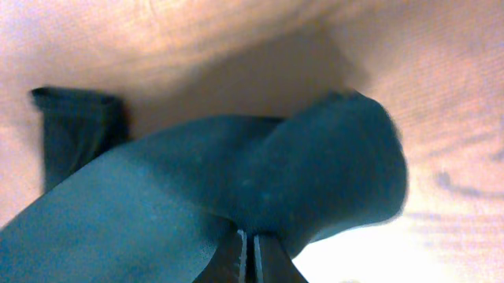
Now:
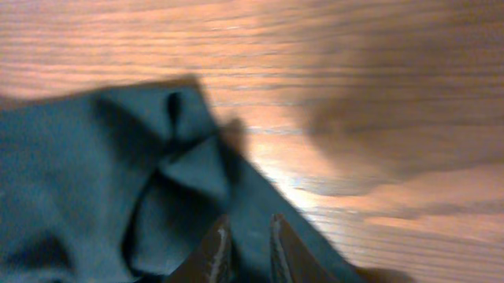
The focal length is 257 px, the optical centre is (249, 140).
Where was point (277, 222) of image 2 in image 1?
on the gripper
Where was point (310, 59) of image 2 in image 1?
out of view
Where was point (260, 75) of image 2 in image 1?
out of view
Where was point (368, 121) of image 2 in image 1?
out of view
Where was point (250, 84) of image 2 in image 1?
out of view
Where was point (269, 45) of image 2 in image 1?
out of view
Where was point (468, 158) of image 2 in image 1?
out of view
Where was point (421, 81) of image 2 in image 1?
out of view
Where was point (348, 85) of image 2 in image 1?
out of view
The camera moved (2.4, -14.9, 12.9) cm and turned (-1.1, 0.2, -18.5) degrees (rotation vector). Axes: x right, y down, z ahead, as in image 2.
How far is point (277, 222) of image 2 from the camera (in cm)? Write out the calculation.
Match in image 1: it moves with the camera, so can't triangulate
Estimated depth ≈ 8.7 cm
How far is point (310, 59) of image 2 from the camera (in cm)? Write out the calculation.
Match in image 1: out of view, so can't triangulate
Estimated depth ≈ 15.4 cm
